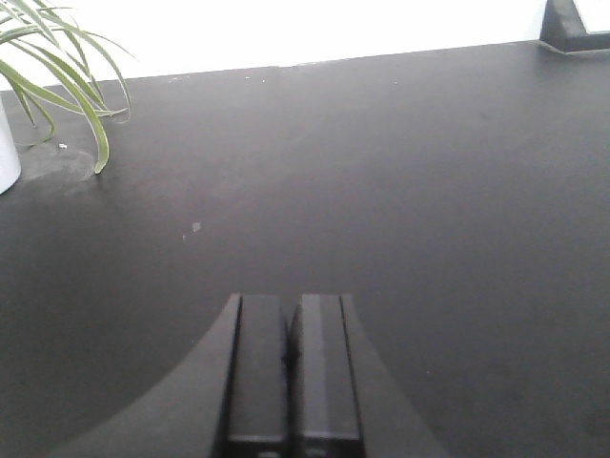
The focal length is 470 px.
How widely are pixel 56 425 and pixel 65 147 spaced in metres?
0.42

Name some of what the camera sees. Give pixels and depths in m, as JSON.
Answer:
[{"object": "potted plant", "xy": [59, 72], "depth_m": 0.537}, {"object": "matte black worktop", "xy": [400, 191], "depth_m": 0.427}]

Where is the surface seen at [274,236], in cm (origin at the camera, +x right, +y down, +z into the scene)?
(-1.7, 2.4, 38.8)

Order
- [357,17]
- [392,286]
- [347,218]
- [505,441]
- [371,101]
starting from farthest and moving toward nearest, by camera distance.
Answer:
[357,17], [371,101], [347,218], [392,286], [505,441]

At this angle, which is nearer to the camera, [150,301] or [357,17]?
[150,301]

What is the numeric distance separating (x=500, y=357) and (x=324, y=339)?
0.678ft

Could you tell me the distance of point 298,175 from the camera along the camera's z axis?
47.4 centimetres

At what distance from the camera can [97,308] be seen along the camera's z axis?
13.08 inches

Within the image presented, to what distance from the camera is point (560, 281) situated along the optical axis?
31.2 centimetres

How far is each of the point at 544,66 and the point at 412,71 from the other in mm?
182

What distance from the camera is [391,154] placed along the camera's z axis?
1.609 feet

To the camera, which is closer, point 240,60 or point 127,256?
point 127,256

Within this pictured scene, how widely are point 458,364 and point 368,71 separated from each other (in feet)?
1.81

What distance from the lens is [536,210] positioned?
0.38m

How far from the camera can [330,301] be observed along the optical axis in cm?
11.0

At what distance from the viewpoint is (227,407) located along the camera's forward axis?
0.260ft

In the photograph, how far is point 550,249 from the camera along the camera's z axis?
13.40 inches

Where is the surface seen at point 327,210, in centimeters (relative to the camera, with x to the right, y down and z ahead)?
(2.9, 0.2, 41.3)
